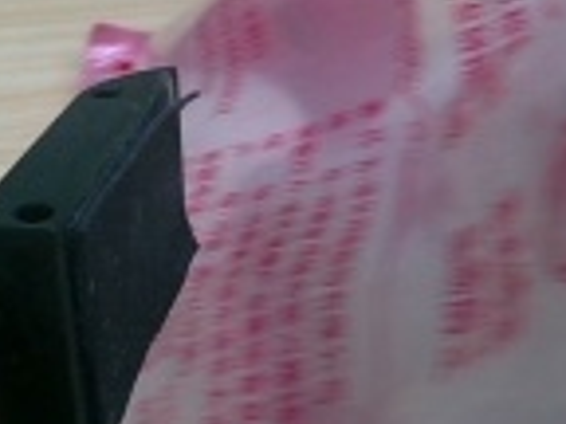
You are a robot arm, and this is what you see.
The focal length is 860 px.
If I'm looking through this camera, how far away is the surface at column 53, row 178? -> The z-distance from the camera to the surface at column 53, row 178 is 0.088 meters.
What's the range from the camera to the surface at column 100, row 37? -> The camera depth at the surface at column 100, row 37 is 0.241 meters.
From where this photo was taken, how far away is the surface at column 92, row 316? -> Looking through the camera, the surface at column 92, row 316 is about 0.084 meters away.
